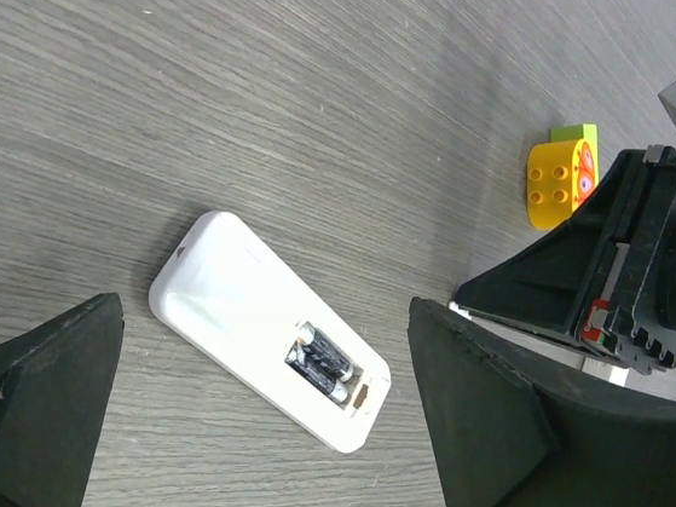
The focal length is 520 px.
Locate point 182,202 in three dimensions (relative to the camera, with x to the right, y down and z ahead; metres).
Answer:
(-0.062, -0.020, 0.200)

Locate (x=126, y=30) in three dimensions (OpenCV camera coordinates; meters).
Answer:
(-0.078, -0.082, 0.182)

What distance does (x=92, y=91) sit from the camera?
174 mm

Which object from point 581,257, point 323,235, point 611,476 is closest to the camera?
point 611,476

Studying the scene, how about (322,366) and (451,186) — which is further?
(451,186)

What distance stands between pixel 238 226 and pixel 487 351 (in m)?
0.121

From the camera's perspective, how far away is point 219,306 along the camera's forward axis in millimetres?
193

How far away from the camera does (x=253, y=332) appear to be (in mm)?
203

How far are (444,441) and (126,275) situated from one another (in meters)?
0.123

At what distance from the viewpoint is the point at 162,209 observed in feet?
0.637

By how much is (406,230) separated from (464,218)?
0.190 feet

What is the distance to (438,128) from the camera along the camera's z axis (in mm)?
318

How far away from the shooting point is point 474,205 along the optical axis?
0.348m

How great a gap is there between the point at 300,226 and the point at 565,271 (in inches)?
5.53

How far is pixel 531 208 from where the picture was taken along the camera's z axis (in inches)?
15.55

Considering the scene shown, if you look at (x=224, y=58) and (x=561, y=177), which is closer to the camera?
(x=224, y=58)

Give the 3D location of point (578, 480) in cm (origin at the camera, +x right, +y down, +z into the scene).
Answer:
(3.1, 3.0, 7.3)

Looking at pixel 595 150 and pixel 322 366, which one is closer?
pixel 322 366

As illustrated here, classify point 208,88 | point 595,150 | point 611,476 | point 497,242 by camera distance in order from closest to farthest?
1. point 611,476
2. point 208,88
3. point 497,242
4. point 595,150

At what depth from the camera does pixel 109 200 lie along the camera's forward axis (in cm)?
17.9

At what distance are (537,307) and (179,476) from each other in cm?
19.5

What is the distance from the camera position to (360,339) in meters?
0.250

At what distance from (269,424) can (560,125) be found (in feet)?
1.102
